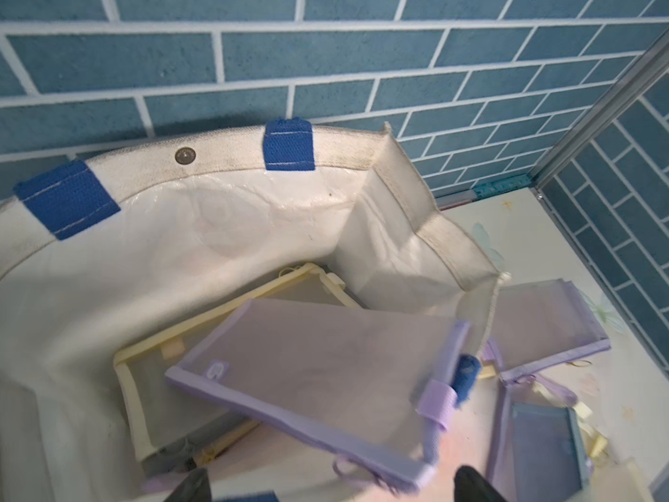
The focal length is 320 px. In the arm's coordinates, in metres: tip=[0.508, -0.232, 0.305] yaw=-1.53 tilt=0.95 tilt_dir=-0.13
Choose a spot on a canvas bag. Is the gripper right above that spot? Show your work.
Canvas bag: at (133, 238)
Going straight down, the gripper lands at: (270, 463)
Gap right in the picture ≈ -0.120 m
Gap up in the picture ≈ 0.139 m
Picture right, in the arm's axes = (cos(yaw), sin(yaw)) = (cos(-1.53), sin(-1.53)) = (0.041, -0.999)
Picture up, in the arm's axes = (-sin(yaw), cos(yaw)) = (0.999, 0.041)
Move = gap right × picture right + gap up × picture up = -0.120 × (0.041, -0.999) + 0.139 × (0.999, 0.041) = (0.134, 0.126) m
New position = tip + move = (0.508, -0.232) + (0.134, 0.126) = (0.642, -0.106) m
Length of the move = √(0.134² + 0.126²) = 0.184 m
Lined up (within 0.02 m)? 0.184 ≥ 0.02, so no
